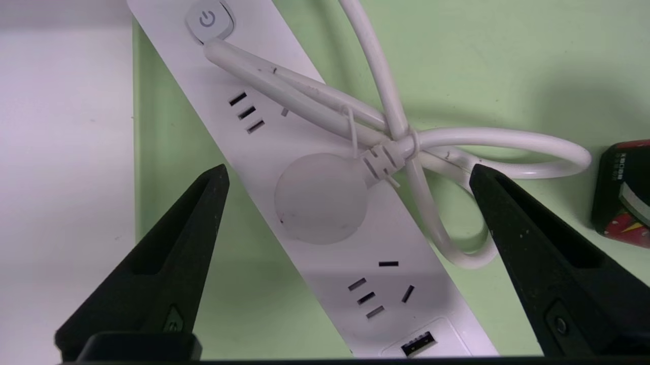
Length of the straight line joining the surface at (164, 25) and the surface at (476, 30)?
A: 13.6 centimeters
B: 26.9 centimeters
A: 13.6 centimeters
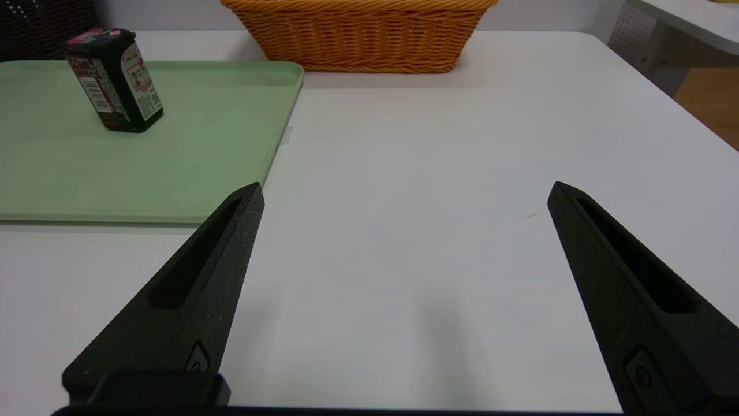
Length of the straight line joining the surface at (72, 119) and the bare white table at (433, 173)?
A: 25.4 centimeters
B: 18.0 centimeters
C: 35.9 centimeters
C: 35.9 centimeters
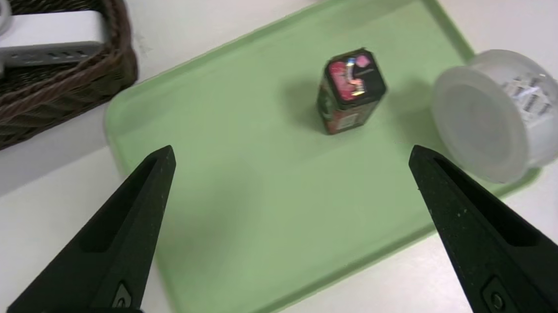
Length of the straight line joining the surface at (376, 122) and the tray at (269, 183)?
A: 12.7 centimeters
B: 5.9 centimeters
C: 58.4 centimeters
D: 27.3 centimeters
A: 12.7 centimeters
